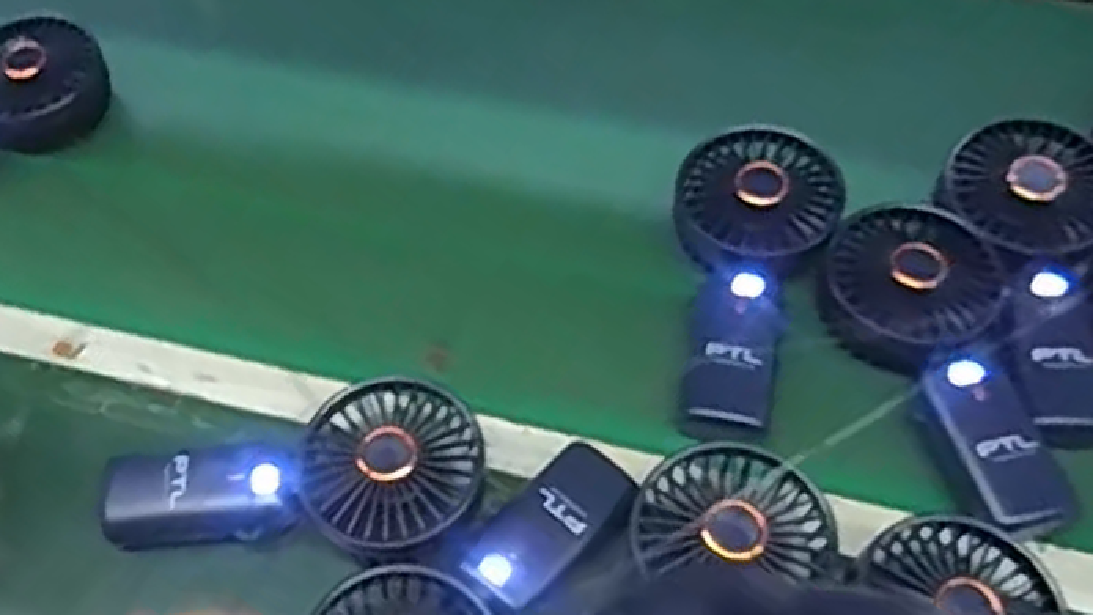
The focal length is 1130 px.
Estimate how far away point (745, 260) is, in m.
0.581
